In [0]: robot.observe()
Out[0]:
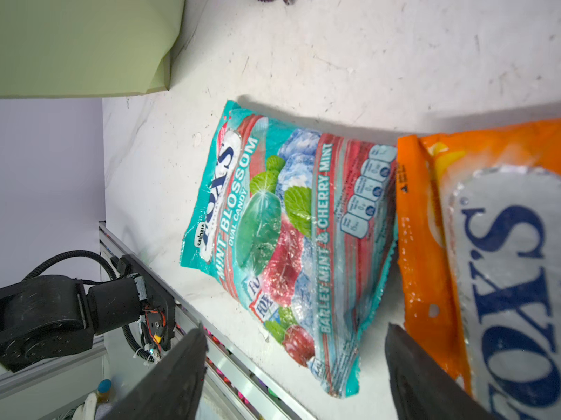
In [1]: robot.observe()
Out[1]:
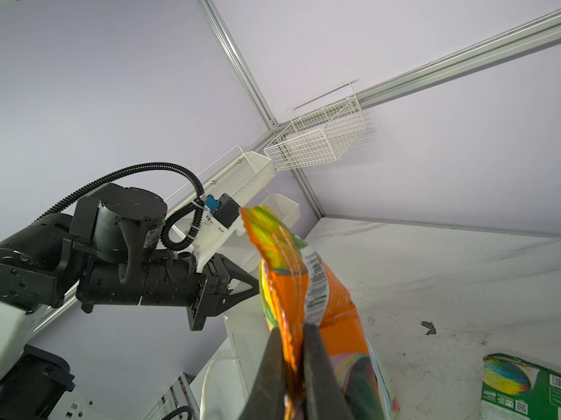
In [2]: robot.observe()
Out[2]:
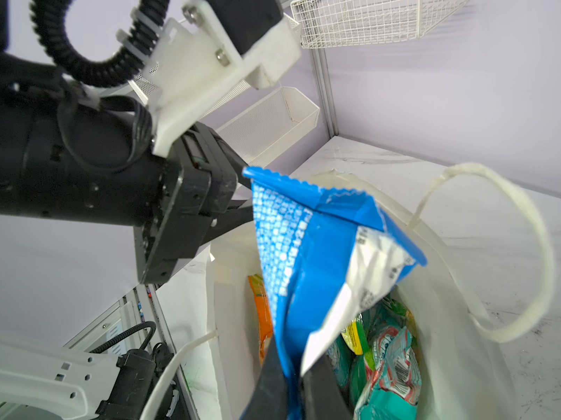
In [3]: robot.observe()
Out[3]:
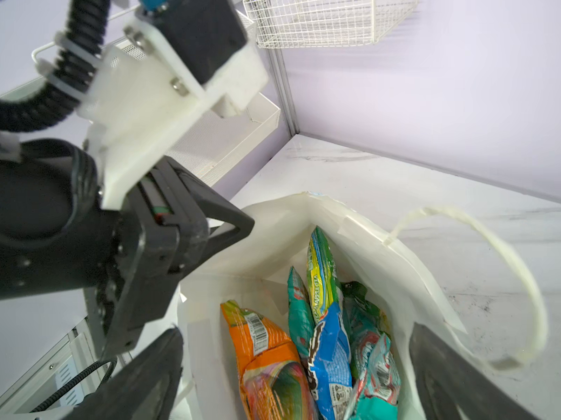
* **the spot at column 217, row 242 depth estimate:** 174 mm
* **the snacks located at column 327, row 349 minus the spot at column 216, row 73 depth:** 104 mm
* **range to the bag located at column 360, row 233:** 187 mm
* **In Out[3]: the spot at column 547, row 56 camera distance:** 335 mm
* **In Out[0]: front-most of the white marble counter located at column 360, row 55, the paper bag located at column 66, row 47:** The white marble counter
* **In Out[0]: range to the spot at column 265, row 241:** 136 mm
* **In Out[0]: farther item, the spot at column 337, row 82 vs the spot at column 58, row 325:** The spot at column 58, row 325
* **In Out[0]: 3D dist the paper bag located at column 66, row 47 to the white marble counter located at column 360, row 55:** 208 mm
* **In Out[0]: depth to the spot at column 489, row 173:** 72 mm
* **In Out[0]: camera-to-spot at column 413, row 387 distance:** 72 mm
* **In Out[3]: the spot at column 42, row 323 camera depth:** 546 mm
